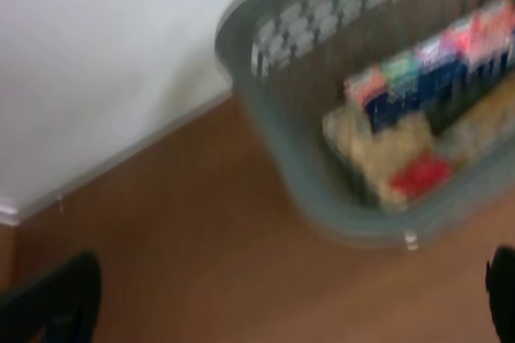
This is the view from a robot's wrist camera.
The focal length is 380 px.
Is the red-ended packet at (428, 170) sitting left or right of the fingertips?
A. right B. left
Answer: A
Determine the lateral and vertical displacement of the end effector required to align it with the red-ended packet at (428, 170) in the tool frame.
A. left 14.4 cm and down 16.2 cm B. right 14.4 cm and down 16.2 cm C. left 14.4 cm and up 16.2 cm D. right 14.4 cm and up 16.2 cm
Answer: B
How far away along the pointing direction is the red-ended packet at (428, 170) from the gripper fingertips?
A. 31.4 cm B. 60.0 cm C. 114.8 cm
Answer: A
